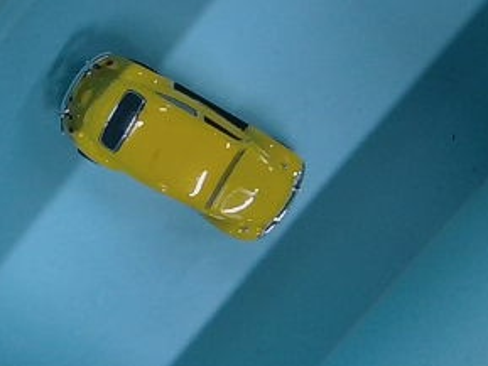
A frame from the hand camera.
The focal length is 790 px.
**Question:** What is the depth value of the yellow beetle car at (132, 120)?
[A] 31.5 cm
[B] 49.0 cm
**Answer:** [A]

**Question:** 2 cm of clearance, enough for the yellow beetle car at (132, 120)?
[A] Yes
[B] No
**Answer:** [B]

